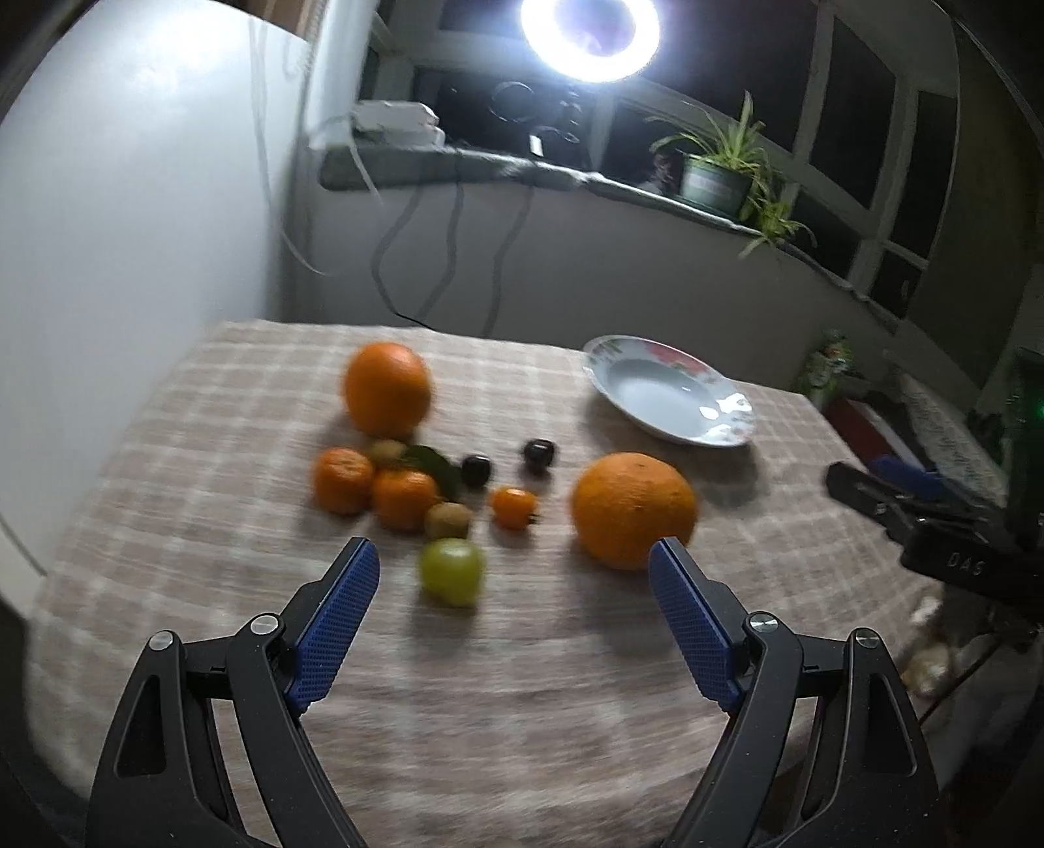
the small orange tomato at (513,507) how wide
(in mm) A rough figure will do.
=> 26 millimetres or so.
Range to the flowered plate in mm? A rough figure will do.
=> Around 400 millimetres.
What distance is the potted plant at (723,181) from the camera at in mm? A rough figure will do.
=> Somewhere near 595 millimetres.
Camera-to-small orange tomato at (513,507) range in mm? A rough figure will do.
=> It's about 230 millimetres away.
